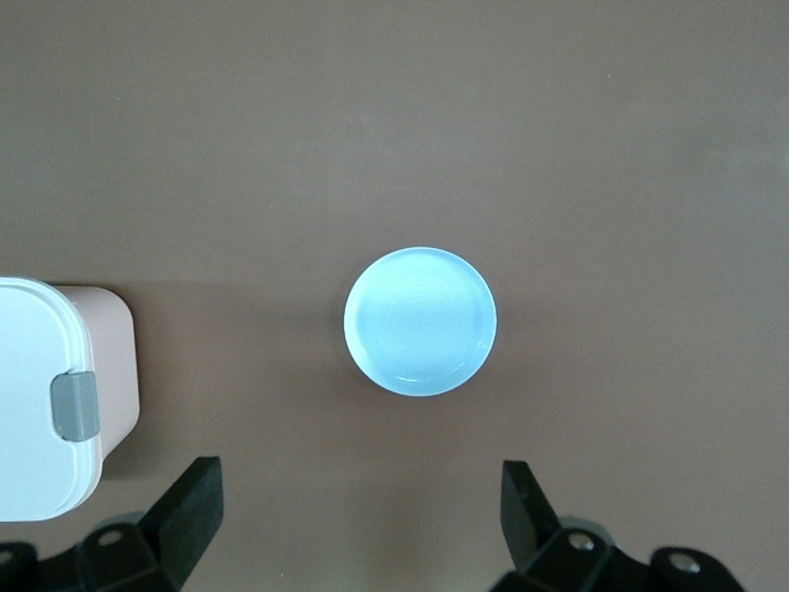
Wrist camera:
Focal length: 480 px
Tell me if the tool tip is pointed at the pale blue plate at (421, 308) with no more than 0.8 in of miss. no
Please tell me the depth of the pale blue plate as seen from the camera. about 23.0 in
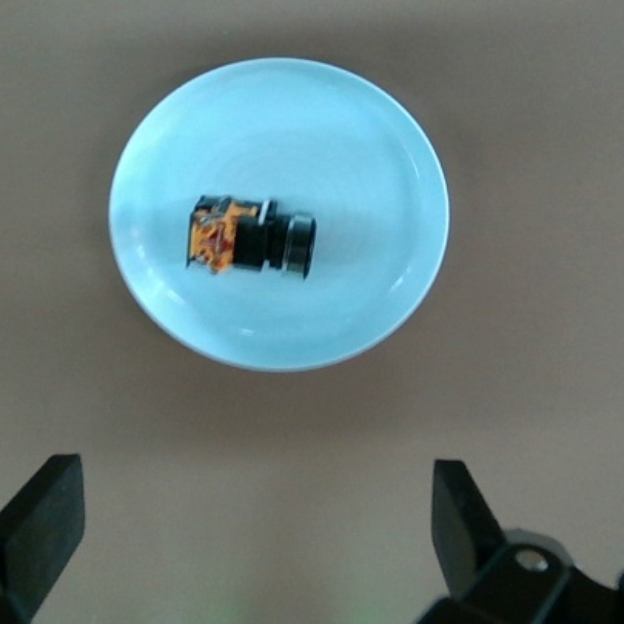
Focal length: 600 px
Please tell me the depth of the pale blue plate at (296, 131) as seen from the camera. about 12.4 in
